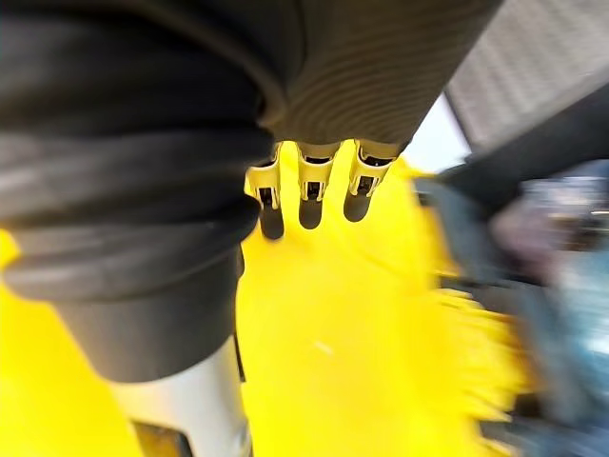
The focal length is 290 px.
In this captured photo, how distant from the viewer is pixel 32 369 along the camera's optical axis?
0.139 meters

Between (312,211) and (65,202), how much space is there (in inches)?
5.43

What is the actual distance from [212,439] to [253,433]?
125mm

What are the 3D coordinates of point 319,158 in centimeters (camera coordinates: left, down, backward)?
(-1.0, -3.8, -13.1)

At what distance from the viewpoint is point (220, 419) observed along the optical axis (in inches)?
2.76

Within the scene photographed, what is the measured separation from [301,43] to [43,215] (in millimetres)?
50

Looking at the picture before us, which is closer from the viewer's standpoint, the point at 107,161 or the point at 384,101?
the point at 107,161

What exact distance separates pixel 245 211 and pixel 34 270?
0.120 ft

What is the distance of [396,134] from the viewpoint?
8.9 cm

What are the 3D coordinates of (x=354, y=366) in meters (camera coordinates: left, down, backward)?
(-0.045, 0.098, -0.225)

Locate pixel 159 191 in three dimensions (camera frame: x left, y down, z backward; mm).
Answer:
(22, -8, -46)

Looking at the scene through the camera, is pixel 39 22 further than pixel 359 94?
No

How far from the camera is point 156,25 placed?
0.037 m

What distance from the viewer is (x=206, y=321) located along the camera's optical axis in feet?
0.203

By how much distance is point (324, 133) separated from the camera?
8.0 centimetres

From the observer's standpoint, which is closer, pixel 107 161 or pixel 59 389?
pixel 107 161

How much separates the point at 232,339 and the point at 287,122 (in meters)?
0.056

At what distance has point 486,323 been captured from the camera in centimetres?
27.3

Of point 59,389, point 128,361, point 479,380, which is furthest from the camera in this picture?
point 479,380

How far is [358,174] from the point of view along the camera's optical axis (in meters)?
0.146

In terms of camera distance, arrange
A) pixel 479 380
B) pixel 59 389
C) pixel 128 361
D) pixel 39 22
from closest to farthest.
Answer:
pixel 39 22 < pixel 128 361 < pixel 59 389 < pixel 479 380

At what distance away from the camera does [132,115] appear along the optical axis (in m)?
0.040

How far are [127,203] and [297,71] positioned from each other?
40mm
